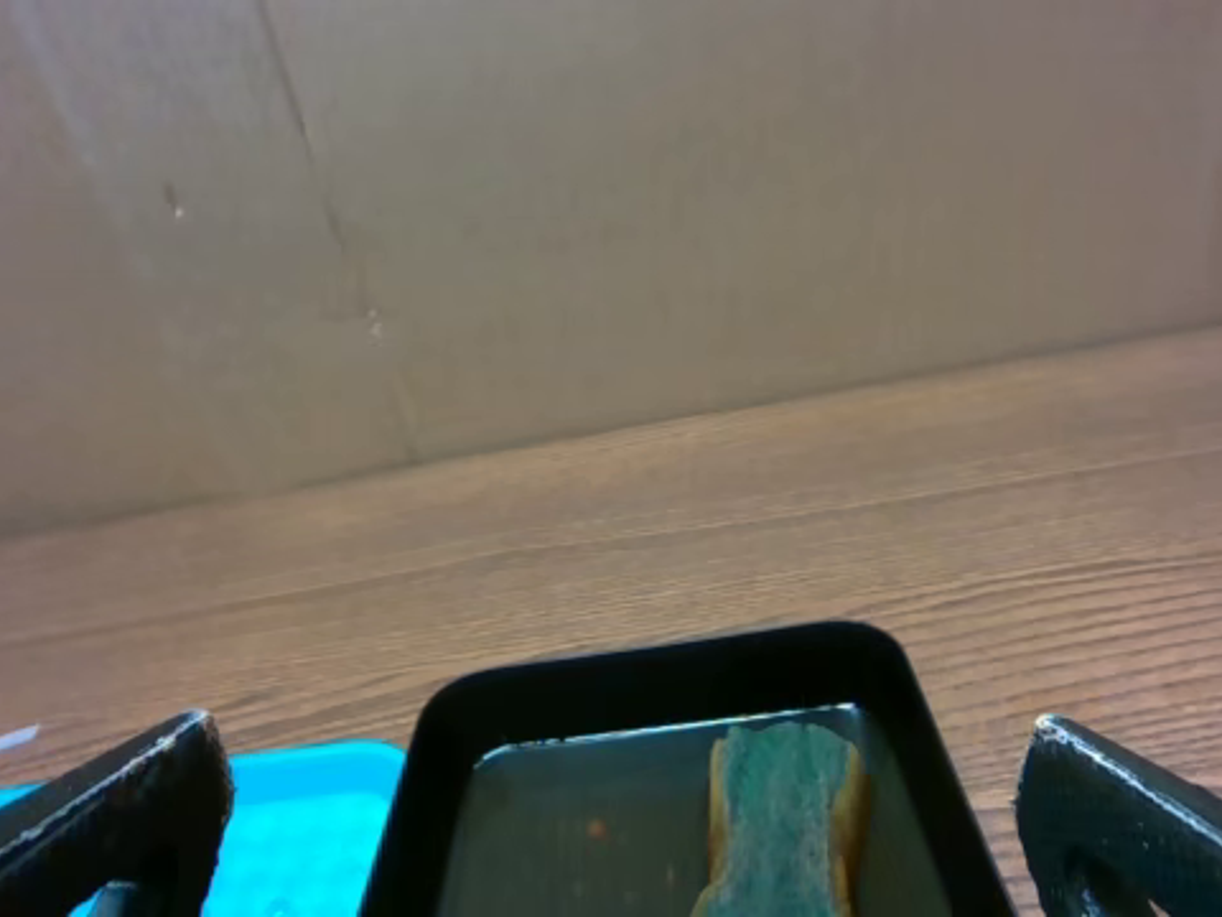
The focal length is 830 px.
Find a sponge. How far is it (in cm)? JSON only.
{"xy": [787, 767], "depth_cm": 27.6}
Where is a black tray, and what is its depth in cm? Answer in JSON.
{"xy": [551, 801], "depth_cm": 32.4}
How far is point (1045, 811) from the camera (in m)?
0.089
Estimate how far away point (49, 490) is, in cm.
66.3
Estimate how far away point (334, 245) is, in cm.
57.6
